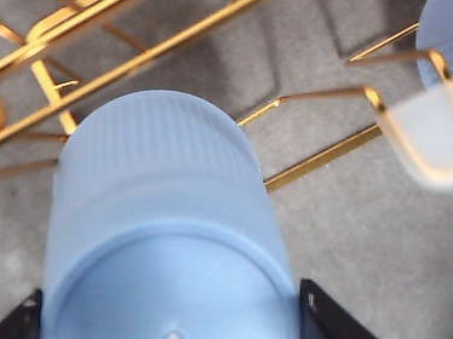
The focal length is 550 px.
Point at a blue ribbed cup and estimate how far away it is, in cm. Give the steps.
Pixel: (170, 315)
Edges: (45, 273), (290, 273)
Apparent size = 290 − 45 = 245 px
Real size ≈ 5.3 cm
Depth = focal length × real size ÷ apparent size = 550 × 5.3 ÷ 245 = 11.9 cm
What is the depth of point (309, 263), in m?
0.284
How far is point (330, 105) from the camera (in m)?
0.275
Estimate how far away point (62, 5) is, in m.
0.279
